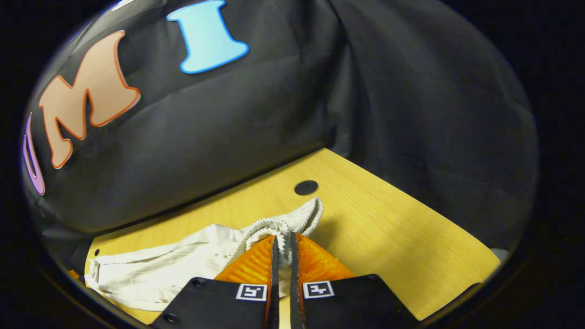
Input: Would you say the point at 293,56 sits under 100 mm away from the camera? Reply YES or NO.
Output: NO
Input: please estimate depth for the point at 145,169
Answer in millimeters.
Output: 251 mm
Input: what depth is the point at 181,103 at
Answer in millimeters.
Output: 242 mm
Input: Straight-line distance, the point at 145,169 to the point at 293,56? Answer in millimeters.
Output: 409 mm
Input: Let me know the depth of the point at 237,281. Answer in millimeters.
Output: 70 mm
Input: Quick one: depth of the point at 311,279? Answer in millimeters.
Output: 75 mm
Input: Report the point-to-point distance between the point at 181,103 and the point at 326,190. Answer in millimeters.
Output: 327 mm
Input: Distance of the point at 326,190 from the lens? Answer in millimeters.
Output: 321 mm
